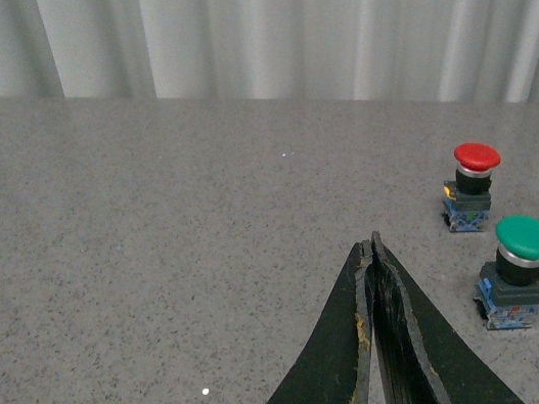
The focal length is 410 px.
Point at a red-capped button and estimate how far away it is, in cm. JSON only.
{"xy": [476, 158], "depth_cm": 34.4}
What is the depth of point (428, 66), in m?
0.656
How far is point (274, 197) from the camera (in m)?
0.423
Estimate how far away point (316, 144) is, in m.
0.532
